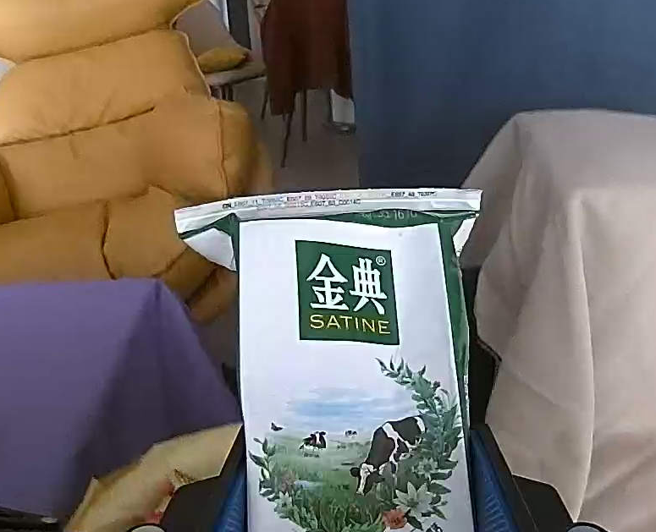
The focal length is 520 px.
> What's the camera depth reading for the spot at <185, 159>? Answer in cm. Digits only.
72.8
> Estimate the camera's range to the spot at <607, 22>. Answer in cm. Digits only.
43.4
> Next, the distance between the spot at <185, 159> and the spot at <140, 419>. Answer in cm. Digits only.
42.6
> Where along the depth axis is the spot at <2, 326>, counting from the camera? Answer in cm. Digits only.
45.6
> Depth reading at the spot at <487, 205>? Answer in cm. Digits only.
51.1
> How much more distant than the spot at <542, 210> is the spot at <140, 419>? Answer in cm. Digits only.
9.3
